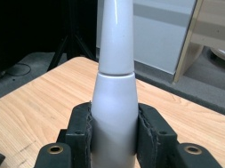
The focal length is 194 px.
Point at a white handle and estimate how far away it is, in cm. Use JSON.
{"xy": [115, 89], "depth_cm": 8.1}
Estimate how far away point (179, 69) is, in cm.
132.6
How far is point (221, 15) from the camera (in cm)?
101.6
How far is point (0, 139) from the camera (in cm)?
33.0
